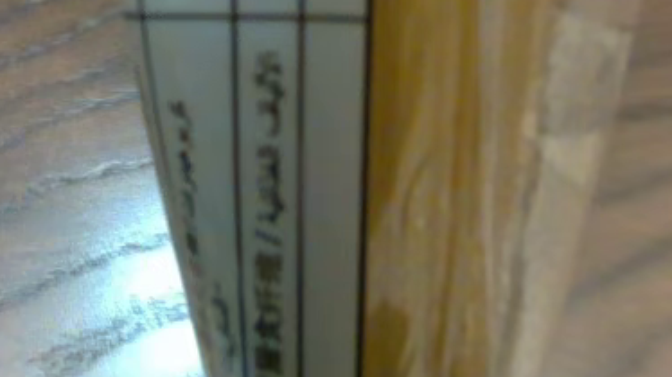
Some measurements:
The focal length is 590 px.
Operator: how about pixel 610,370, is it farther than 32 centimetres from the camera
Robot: No
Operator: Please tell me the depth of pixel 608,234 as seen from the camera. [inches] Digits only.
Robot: 4.5
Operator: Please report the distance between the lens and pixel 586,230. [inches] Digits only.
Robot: 4.5
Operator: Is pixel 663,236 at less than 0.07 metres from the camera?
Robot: No
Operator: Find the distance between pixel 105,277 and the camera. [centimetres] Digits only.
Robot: 12.0
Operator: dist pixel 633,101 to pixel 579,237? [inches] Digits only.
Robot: 1.1
